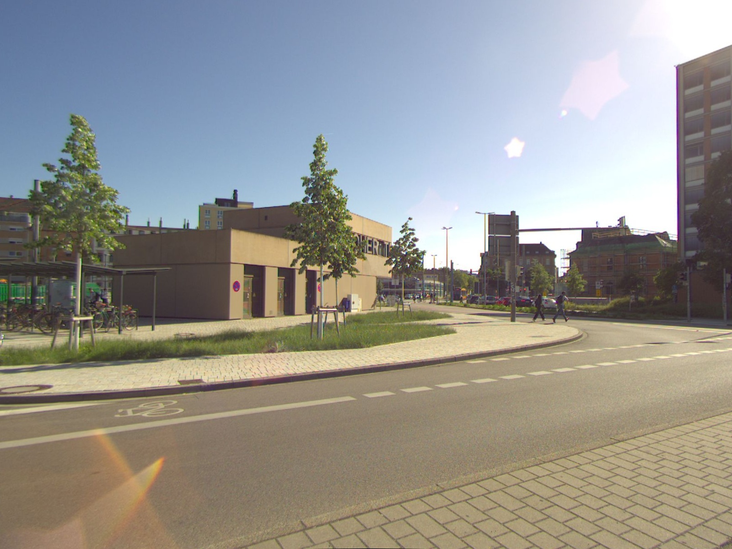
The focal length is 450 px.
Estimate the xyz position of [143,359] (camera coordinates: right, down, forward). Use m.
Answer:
(-4.75, 1.75, 9.68)

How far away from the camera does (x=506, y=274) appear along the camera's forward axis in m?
26.4

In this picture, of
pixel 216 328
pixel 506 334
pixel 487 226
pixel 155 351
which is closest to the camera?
pixel 155 351

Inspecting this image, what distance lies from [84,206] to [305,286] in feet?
64.1

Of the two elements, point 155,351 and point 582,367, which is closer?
point 582,367

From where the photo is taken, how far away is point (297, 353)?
34.1ft

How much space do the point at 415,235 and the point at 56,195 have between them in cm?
1907

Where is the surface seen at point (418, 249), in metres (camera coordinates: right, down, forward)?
(3.12, -1.42, 26.85)

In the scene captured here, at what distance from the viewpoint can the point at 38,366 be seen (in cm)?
887

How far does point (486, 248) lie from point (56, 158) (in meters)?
21.1

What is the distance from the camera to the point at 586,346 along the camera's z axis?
11941 mm

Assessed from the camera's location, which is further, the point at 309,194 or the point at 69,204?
the point at 309,194

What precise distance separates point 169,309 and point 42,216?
14.4 metres

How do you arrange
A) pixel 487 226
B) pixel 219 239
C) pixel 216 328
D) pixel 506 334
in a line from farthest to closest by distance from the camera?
1. pixel 487 226
2. pixel 219 239
3. pixel 216 328
4. pixel 506 334

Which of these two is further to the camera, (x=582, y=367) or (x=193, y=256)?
(x=193, y=256)

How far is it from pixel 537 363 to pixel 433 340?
4462 mm

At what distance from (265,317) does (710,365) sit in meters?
18.8

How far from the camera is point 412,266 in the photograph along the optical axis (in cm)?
2664

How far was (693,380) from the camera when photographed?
7110mm

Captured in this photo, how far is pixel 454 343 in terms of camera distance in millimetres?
12064

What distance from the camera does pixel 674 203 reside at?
240 ft

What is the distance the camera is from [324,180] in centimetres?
1354

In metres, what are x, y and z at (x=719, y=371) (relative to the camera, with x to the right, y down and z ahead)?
(6.30, 1.65, 7.92)
